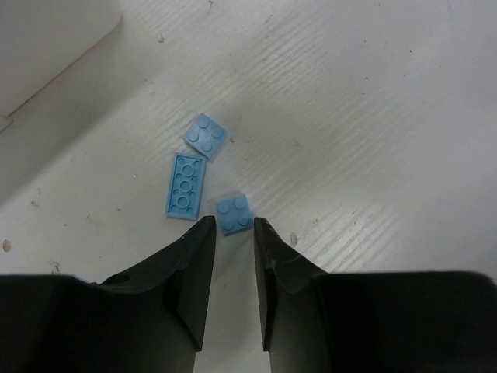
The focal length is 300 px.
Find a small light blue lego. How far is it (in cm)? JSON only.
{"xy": [189, 167], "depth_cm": 15.3}
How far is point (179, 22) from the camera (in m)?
0.157
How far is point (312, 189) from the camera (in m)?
0.159
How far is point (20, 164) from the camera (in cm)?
15.0
